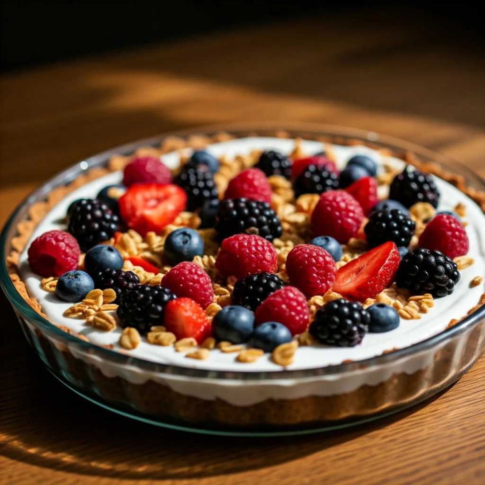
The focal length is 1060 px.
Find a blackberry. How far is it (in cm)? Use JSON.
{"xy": [246, 219], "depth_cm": 42.2}
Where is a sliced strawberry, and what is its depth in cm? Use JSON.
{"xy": [151, 206], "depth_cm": 45.6}
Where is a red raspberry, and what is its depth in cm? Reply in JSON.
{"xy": [246, 256], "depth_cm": 39.9}
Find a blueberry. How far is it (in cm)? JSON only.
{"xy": [233, 324], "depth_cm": 37.1}
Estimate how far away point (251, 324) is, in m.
0.37
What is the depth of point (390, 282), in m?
0.40
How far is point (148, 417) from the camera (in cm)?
36.7
